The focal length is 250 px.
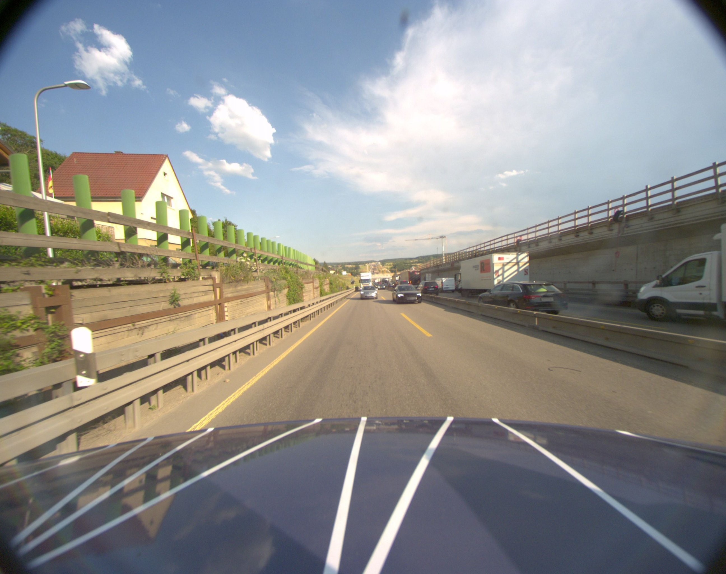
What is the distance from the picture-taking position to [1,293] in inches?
104

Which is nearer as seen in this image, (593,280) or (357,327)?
(357,327)

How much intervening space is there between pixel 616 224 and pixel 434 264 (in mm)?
43942

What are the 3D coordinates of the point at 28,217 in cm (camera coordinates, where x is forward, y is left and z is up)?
(292, 385, 82)

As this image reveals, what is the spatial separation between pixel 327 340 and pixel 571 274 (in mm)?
21607

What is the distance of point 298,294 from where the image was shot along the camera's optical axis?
12043mm

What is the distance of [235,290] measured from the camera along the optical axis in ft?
22.5

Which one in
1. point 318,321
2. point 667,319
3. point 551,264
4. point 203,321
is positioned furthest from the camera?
point 551,264

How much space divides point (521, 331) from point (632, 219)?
1304 centimetres

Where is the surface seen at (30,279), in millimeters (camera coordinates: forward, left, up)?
(2905, 3806, 122)

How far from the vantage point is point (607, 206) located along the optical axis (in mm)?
15636

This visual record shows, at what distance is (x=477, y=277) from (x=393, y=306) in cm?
772

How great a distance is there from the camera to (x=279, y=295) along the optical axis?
31.8ft

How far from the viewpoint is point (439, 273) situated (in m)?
55.2

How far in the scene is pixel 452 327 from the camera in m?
9.25

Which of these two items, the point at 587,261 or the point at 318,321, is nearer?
the point at 318,321

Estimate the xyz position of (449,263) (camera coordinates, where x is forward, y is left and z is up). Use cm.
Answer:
(4705, -1571, 486)

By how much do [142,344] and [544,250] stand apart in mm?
26235

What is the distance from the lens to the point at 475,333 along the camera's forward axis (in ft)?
26.8

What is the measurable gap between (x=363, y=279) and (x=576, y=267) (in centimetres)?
3993

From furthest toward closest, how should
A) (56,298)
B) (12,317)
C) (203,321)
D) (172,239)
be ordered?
(203,321)
(172,239)
(56,298)
(12,317)

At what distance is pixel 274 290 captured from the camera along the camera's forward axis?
959 cm

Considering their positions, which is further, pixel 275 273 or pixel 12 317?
pixel 275 273
